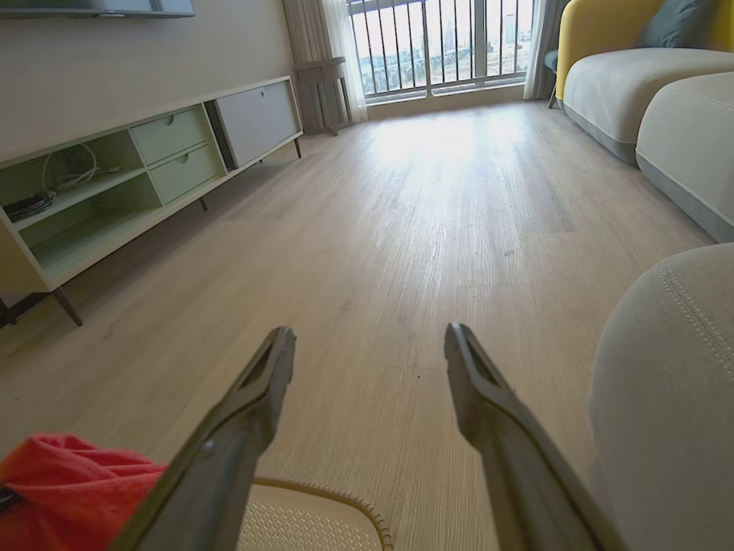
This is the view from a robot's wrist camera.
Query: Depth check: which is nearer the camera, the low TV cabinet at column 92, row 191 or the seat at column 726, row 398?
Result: the seat
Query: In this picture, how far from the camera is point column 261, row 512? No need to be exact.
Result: 41 cm
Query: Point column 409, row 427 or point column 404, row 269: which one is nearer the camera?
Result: point column 409, row 427
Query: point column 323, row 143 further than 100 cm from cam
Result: yes
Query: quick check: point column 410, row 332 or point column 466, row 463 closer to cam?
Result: point column 466, row 463
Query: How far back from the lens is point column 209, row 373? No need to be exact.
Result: 88 cm
